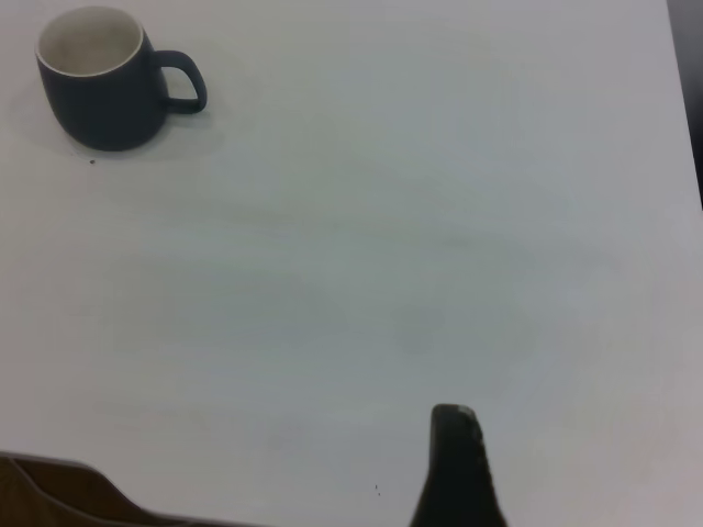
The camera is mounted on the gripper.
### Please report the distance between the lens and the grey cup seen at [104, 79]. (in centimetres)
50.0 centimetres

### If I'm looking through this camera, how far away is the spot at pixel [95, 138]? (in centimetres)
55.8 centimetres

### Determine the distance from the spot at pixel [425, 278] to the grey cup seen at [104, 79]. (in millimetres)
285 millimetres

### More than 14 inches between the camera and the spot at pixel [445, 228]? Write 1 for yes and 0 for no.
1

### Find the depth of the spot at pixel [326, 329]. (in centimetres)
50.5 centimetres

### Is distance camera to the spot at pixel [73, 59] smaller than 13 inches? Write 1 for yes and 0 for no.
0

